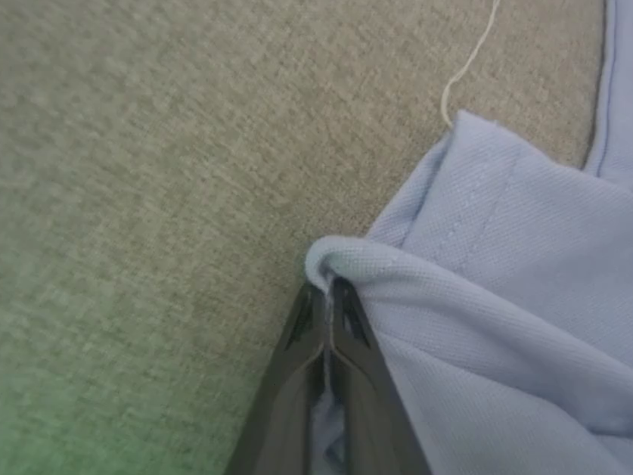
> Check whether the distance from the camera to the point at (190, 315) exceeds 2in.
Yes
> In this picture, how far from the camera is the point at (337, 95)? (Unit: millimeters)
About 91mm from the camera.
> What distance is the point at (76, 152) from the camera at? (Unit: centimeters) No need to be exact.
Roughly 7cm.
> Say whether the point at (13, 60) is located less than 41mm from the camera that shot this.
No
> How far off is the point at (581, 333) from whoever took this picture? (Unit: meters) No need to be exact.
0.12m or so.
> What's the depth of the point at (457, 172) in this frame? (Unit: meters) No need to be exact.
It's 0.10m away.
